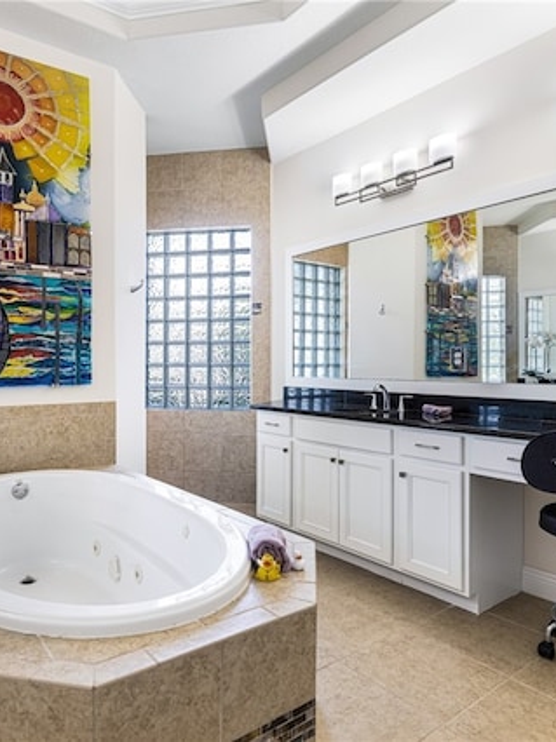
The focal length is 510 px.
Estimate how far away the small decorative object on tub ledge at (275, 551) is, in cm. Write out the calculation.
Edges: (267, 523), (267, 581)
Physical size ≈ 17.2 cm
Apparent size = 581 - 523 = 58 px
Depth = focal length · physical size / apparent size = 510 · 17.2 / 58 = 151.2 cm
